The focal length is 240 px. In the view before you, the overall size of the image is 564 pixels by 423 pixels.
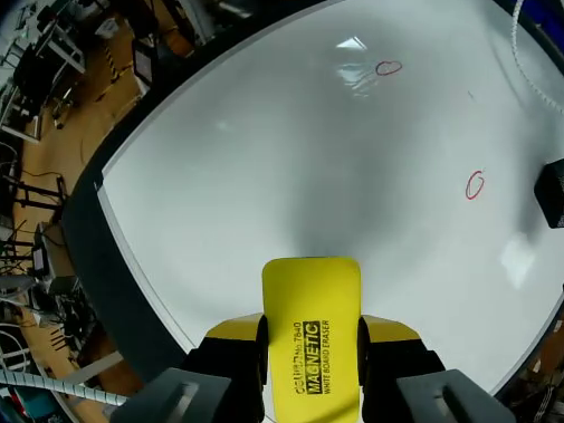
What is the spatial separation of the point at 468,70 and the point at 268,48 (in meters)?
0.267

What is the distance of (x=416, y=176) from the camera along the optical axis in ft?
0.647

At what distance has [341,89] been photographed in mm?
219

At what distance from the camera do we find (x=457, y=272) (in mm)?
179

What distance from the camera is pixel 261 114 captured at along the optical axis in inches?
8.97

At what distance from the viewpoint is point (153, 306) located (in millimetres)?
223

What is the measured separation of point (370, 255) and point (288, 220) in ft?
0.260

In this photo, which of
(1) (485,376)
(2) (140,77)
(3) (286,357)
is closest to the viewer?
(3) (286,357)

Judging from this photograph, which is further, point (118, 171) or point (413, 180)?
point (118, 171)

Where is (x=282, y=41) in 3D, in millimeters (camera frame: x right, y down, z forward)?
(-7, -211, 239)

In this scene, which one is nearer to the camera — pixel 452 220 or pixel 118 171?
pixel 452 220

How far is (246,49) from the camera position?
245 millimetres

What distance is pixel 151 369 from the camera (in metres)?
0.217

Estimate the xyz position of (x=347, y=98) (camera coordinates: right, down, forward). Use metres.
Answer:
(0.065, -0.117, 0.216)

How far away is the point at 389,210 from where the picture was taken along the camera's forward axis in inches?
7.79

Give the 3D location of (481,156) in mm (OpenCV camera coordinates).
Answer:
(218, -64, 186)

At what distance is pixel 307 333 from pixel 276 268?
0.113 ft

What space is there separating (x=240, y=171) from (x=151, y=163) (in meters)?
0.118

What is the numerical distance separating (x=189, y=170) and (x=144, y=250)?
0.103 metres

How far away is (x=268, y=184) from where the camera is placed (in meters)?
0.217

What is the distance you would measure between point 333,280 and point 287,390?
0.063 metres

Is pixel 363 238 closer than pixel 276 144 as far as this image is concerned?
Yes

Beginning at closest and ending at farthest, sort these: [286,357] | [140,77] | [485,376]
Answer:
1. [286,357]
2. [485,376]
3. [140,77]
